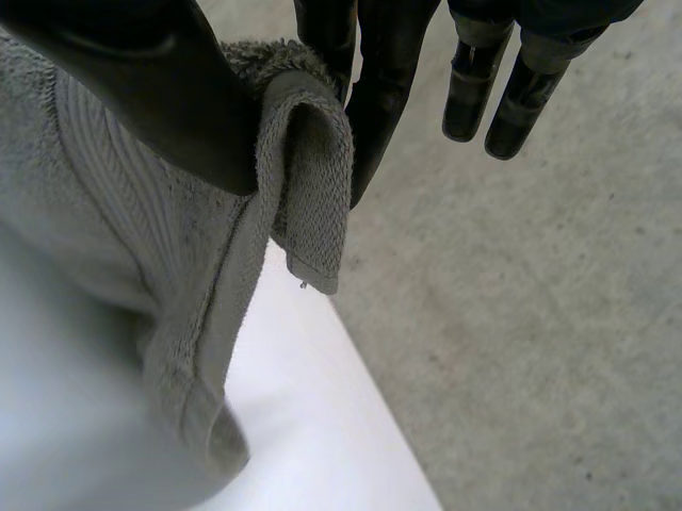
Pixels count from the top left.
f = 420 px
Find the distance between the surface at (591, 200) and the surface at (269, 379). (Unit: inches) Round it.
20 inches
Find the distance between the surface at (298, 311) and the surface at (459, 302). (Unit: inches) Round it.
10 inches
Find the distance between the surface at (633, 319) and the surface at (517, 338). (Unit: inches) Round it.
6 inches
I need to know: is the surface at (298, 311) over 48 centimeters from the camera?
yes
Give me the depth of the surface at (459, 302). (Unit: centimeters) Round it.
65 centimeters
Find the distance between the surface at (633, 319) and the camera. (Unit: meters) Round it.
0.56 meters
